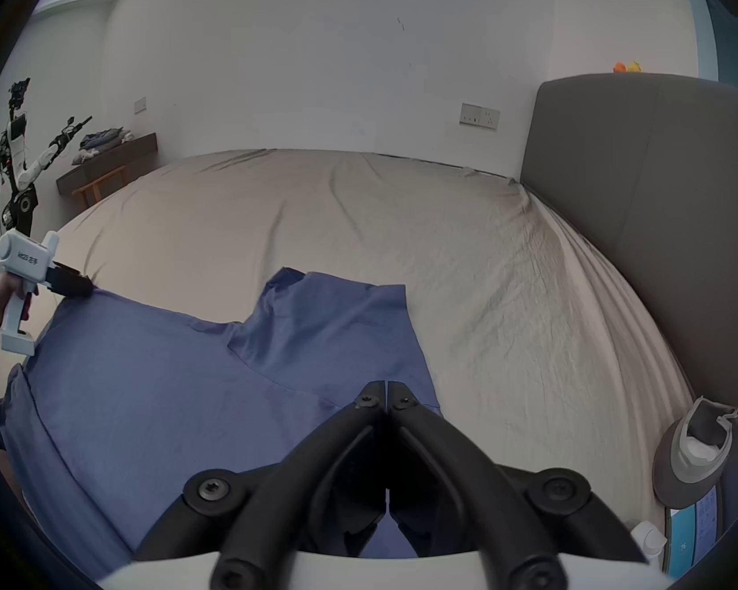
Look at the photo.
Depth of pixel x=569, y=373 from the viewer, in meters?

about 0.221 m

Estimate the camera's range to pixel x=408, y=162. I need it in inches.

about 37.1 in

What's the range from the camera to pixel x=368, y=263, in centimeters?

about 36.9 cm

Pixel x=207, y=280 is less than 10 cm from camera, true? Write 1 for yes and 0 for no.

0

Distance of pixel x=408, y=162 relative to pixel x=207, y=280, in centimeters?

about 90.6 cm

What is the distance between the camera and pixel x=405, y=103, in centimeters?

about 87.6 cm

